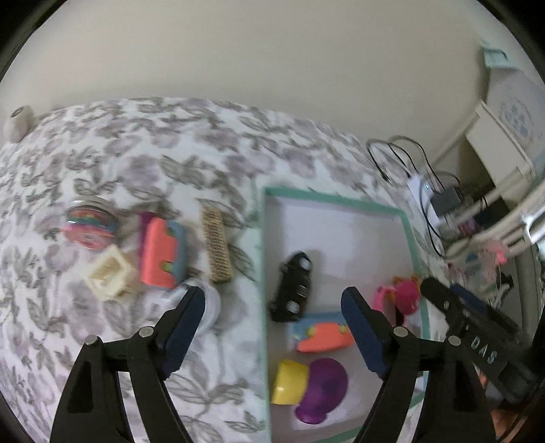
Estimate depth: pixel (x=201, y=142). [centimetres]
28.4 centimetres
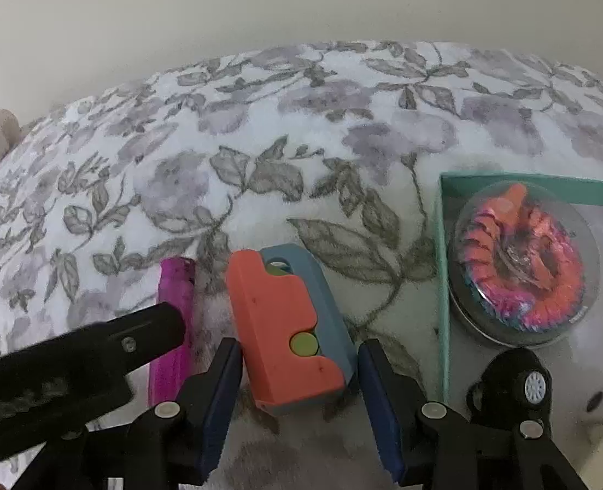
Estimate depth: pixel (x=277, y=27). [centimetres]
32.8 centimetres
